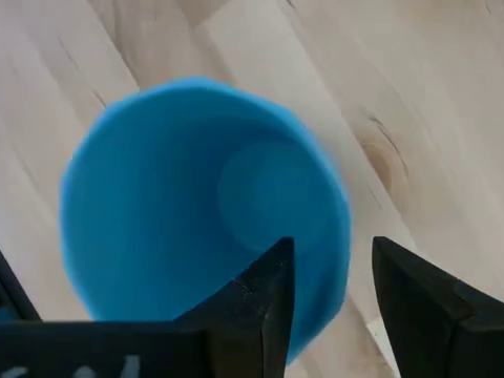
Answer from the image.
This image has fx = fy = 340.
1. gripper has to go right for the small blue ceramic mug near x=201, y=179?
no
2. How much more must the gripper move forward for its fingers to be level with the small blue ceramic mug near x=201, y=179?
Looks like 0.064 m.
